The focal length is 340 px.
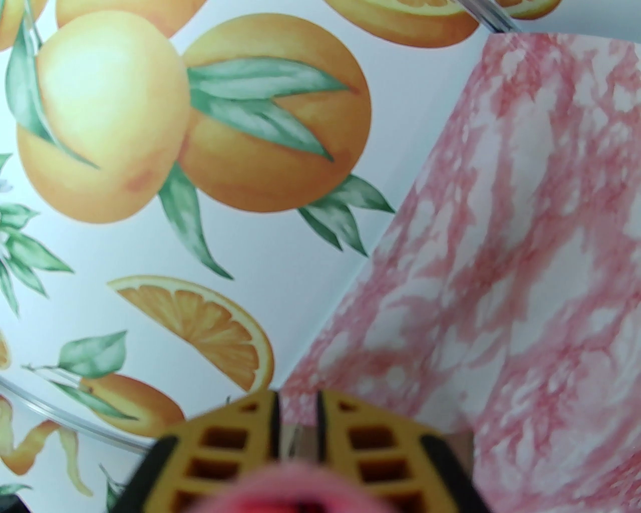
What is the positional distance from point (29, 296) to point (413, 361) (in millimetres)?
665

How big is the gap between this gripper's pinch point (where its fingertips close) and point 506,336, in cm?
21.8

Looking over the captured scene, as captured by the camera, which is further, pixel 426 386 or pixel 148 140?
pixel 148 140

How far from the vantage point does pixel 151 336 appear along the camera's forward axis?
1.768 ft

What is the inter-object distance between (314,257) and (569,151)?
14.96 inches

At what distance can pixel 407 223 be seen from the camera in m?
0.424

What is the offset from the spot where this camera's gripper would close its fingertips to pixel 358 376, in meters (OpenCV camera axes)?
(0.071, 0.123, 0.305)

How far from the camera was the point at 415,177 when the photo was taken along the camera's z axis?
1.510 feet

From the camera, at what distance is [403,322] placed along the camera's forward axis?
0.360 m

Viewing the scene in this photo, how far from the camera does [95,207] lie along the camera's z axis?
1.379 ft

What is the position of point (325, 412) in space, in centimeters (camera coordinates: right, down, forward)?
(0.6, 4.2, 7.4)

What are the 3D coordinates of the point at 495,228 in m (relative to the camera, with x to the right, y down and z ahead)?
(0.186, -0.012, 0.279)

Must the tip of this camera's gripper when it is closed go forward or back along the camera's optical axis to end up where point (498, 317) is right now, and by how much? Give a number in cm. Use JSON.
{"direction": "forward", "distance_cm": 15.2}

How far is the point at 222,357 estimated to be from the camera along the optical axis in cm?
57.8

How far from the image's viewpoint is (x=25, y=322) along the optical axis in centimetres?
49.4

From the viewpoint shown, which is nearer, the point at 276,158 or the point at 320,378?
the point at 276,158

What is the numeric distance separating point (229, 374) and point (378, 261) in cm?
36.9

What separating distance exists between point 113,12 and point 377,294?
0.525m

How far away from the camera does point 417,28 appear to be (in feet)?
1.187

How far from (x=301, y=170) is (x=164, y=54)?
24.3 centimetres

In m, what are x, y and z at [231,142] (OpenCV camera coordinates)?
(-0.088, -0.127, 0.410)

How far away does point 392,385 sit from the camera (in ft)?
1.084

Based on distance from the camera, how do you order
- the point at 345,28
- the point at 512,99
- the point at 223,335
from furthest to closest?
the point at 223,335
the point at 345,28
the point at 512,99

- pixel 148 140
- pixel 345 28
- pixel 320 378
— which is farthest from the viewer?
pixel 320 378

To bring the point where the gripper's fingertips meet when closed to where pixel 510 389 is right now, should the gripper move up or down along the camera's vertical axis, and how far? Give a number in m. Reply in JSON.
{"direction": "down", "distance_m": 0.067}

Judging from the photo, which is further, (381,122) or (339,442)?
(381,122)

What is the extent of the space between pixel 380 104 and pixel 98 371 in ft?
2.396
